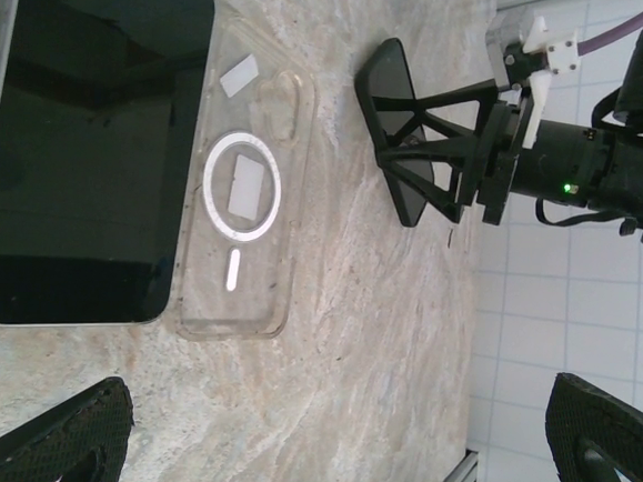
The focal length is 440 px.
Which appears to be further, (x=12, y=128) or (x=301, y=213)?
(x=301, y=213)

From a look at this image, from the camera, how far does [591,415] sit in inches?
3.04

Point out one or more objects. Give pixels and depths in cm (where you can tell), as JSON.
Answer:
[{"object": "clear case", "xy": [247, 193]}, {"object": "bare phone", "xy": [84, 148], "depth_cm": 15.0}]

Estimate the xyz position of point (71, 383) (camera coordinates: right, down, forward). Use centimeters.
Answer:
(-9.0, 5.1, 15.6)

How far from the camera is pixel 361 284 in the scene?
1.091ft

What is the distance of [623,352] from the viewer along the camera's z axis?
57.9 cm

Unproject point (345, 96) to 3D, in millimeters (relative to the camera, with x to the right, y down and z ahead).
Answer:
(17, -100, 304)

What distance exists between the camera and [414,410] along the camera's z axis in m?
0.437

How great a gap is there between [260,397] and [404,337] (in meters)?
0.201

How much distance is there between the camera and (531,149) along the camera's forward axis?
0.987 feet

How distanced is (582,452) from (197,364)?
165 millimetres

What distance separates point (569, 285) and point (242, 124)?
58.3 centimetres

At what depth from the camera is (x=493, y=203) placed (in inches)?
12.00

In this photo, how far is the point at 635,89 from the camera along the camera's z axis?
0.283 m

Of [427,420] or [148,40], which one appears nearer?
[148,40]

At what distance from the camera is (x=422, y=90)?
0.420 m

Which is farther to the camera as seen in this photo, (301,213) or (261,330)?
(301,213)

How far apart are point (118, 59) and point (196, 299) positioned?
0.338 feet
